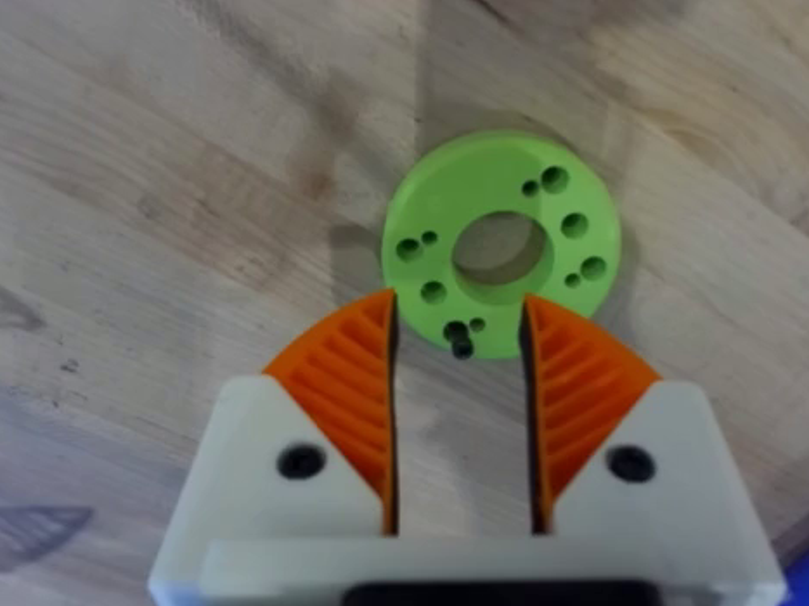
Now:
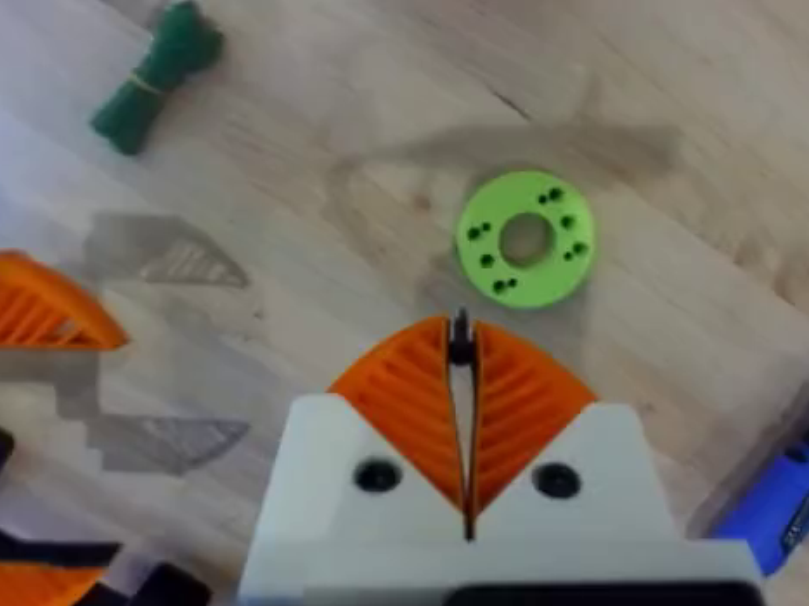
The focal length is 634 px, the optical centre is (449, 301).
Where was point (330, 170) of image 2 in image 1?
[141, 131]
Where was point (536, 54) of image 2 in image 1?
out of view
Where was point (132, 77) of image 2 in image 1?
out of view
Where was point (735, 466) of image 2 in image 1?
[796, 523]
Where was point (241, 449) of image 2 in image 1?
[85, 538]
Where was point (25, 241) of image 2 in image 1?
out of view
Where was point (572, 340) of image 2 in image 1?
hidden
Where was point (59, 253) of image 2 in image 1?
out of view
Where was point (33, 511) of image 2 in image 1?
out of view
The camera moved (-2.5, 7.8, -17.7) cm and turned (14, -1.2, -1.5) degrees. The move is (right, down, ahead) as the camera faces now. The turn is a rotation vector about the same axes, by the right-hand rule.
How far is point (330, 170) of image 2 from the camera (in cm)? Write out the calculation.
In image 1: (141, 131)
Lens distortion: small
With the camera's turn undone = (141, 131) rotated by (-14, 1.2, 1.5) degrees = (170, 283)
Shift in x = 170 - 330 = -160 px
Pixels from centre = 170 - 449 = -279 px
Depth = (focal length × move right - pixels from centre × move ahead) / shift = (634 × (-2.5) - (-279) × (-17.7)) / (-160) = (-1585 - 4938.3) / (-160) = -6523.3 / (-160) = 40.8 cm
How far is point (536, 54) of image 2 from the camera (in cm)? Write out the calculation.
In image 1: out of view, so can't triangulate
Depth ≈ 39.8 cm
